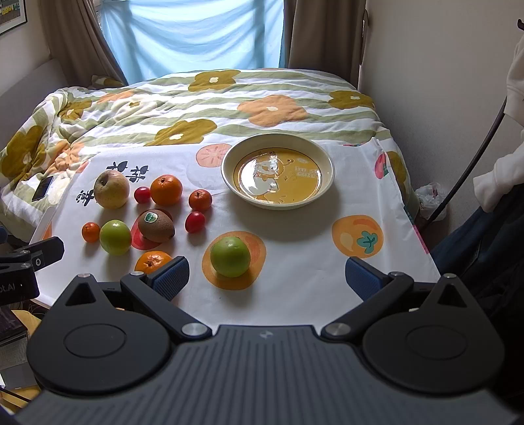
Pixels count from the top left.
Please work out how wide the green apple at (x=230, y=256) is. Tell me briefly. Around 52 millimeters across.
The green apple at (x=230, y=256) and the orange at (x=166, y=189): which one is nearer to the camera? Tell me briefly. The green apple, by the look of it.
